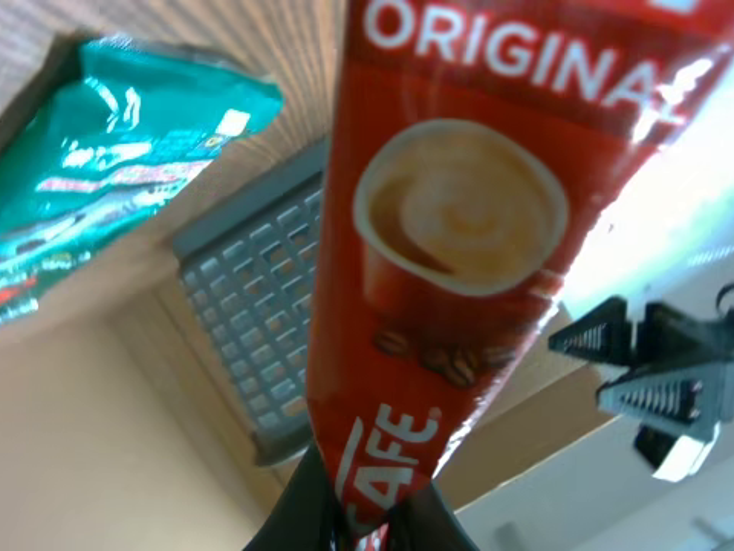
Tell me how far it is between the surface at x=523, y=499 and the surface at x=358, y=354. (in cm)
Answer: Roughly 256.4 centimeters in a straight line.
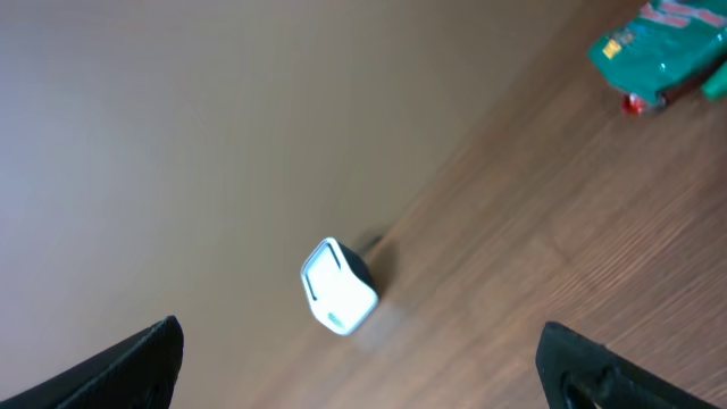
Tell me how far it is between the surface at x=616, y=166 and the surface at x=379, y=390. (in cm)
Answer: Roughly 31.7 centimeters in a straight line.
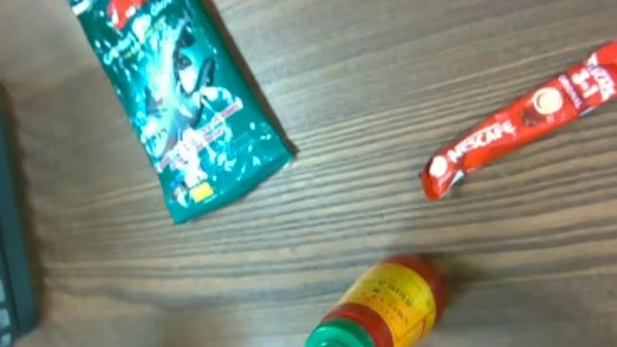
Tell me how far it is between the surface at x=109, y=190 and the surface at x=570, y=74. (in cm)
Answer: Roughly 44.2 centimeters in a straight line.
